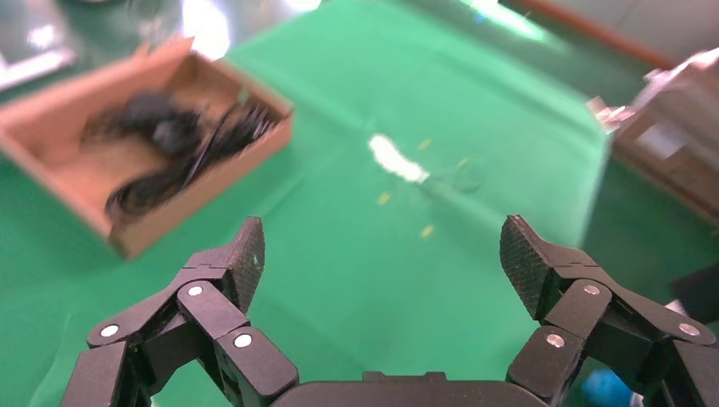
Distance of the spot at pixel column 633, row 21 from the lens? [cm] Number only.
218.4
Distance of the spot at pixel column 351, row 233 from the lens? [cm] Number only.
42.9
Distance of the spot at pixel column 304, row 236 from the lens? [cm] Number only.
41.5
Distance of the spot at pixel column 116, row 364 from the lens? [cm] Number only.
8.0
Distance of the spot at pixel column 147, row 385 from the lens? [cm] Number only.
9.7
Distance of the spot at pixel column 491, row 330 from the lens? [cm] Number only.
39.7
